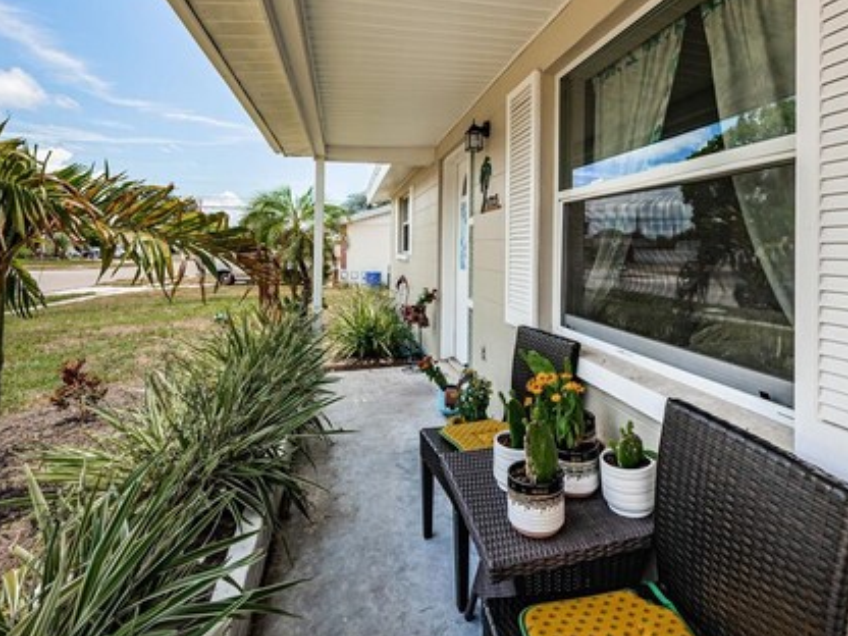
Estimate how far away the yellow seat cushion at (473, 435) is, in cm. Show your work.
Edges: (440, 434), (507, 428)
Actual size: about 34.7 cm
Size in pixels = sqrt((507 - 440)^2 + (434 - 428)^2) = 67 px
Focal length: about 510 px
Distance from the camera = focal length * actual size / size in pixels = 510 * 34.7 / 67 = 264.1 cm
